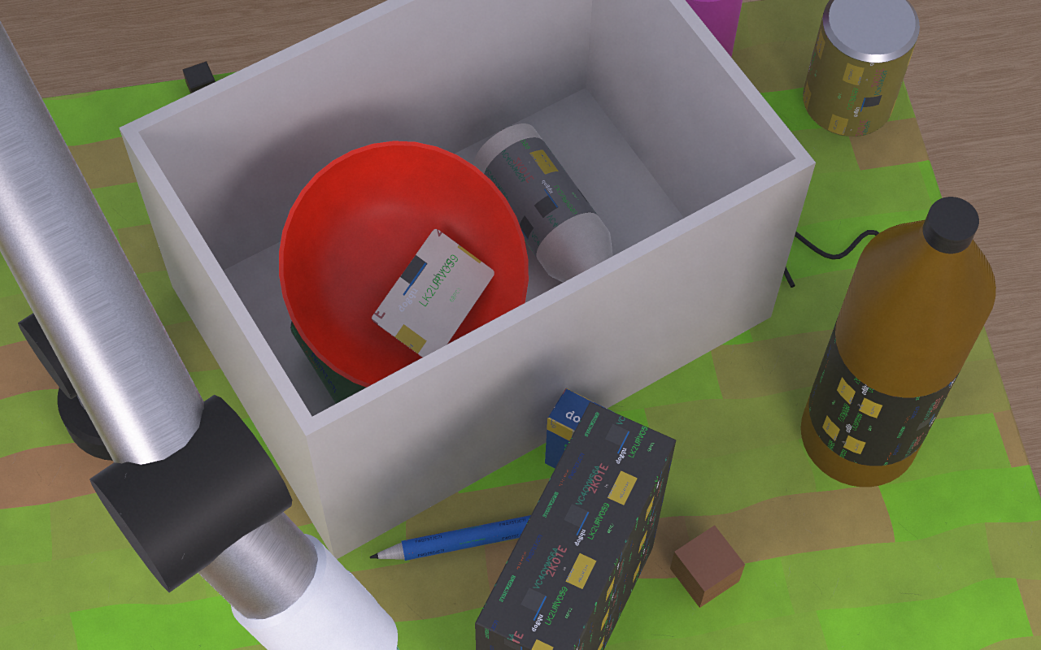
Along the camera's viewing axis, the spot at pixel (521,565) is 1.09 m out.
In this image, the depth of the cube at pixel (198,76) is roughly 1.46 m.
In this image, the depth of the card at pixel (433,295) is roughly 1.28 m.
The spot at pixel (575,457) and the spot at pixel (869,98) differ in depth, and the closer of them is the spot at pixel (575,457).
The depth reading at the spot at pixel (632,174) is 1.44 m.
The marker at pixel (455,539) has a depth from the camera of 1.29 m.
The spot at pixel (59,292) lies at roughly 0.80 m from the camera.
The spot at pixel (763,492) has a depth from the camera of 1.32 m.
